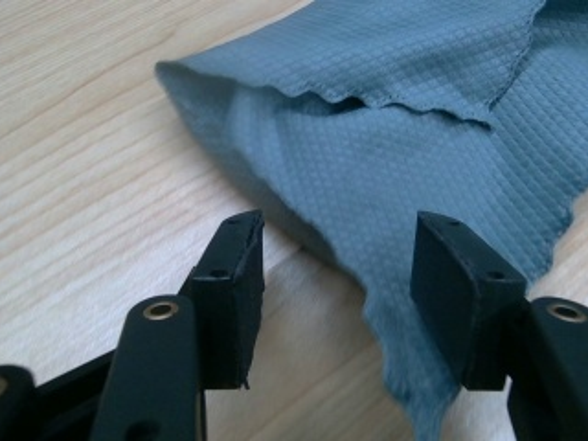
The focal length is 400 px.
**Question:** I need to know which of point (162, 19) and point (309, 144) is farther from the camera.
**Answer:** In this photo, of point (162, 19) and point (309, 144), the more distant one is point (162, 19).

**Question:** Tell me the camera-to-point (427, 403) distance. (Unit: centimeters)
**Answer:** Point (427, 403) is at a depth of 8.1 centimetres.

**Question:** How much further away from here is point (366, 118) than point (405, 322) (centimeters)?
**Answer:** From the viewpoint, point (366, 118) is farther than point (405, 322) by approximately 2.4 centimetres.

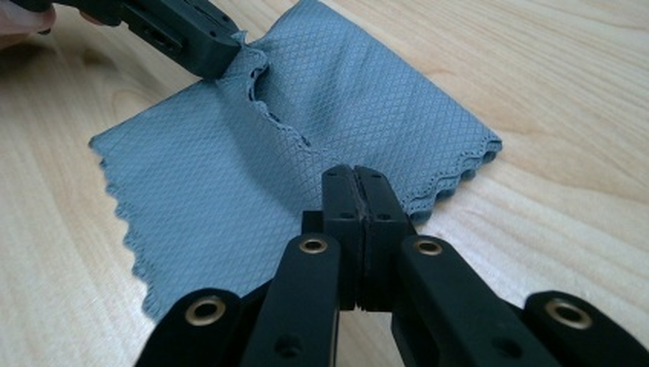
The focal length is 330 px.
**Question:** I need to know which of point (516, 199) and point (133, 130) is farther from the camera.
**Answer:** In this photo, of point (516, 199) and point (133, 130), the more distant one is point (133, 130).

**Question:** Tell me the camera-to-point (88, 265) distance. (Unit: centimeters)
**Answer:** Point (88, 265) is at a depth of 12.2 centimetres.

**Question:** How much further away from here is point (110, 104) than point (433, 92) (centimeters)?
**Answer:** From the viewpoint, point (110, 104) is farther than point (433, 92) by approximately 3.5 centimetres.

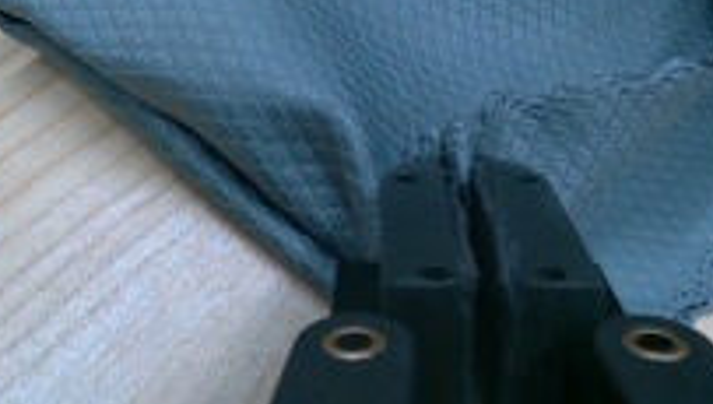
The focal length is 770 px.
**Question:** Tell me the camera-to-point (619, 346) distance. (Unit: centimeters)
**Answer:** Point (619, 346) is at a depth of 6.7 centimetres.

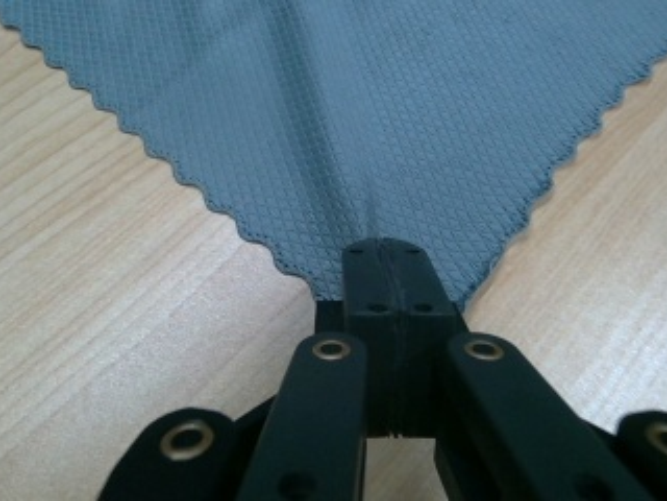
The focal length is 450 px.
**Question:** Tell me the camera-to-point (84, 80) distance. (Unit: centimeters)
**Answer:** Point (84, 80) is at a depth of 14.7 centimetres.

